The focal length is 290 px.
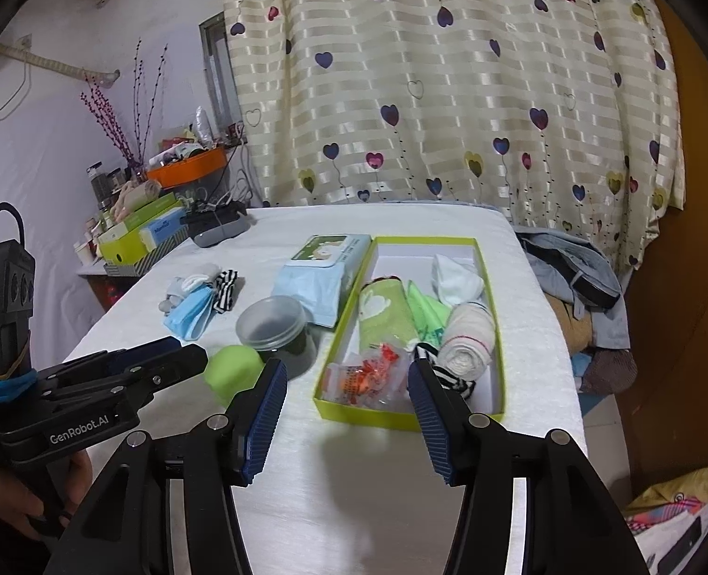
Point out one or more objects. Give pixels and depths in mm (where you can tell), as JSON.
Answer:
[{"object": "heart-patterned curtain", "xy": [441, 96], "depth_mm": 599}, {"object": "striped sock", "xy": [455, 382], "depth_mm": 211}, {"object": "clear packet", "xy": [366, 377]}, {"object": "rolled white cloth", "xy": [469, 337], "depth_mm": 214}]

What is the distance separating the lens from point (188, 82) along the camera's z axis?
737mm

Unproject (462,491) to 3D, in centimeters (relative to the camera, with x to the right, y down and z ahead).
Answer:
(8.1, 14.8, 16.2)

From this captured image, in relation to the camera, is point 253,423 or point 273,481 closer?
point 253,423

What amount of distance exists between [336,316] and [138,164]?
1151 mm

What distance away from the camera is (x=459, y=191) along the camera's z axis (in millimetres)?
741

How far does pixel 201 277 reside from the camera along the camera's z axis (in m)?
0.363

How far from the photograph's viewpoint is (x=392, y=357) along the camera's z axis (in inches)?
8.99

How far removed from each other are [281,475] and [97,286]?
1.299m

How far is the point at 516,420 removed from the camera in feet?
0.652

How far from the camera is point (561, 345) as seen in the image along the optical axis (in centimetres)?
24.8

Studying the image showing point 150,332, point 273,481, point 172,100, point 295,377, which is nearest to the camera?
point 273,481

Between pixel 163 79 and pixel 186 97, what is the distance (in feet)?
0.535

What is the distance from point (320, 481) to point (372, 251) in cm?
30.4

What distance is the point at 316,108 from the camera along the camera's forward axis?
0.669 metres

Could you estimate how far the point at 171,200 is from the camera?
0.720 metres

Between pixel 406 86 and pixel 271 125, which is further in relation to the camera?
pixel 271 125

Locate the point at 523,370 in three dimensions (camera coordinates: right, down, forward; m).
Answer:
(0.166, 0.080, 0.238)
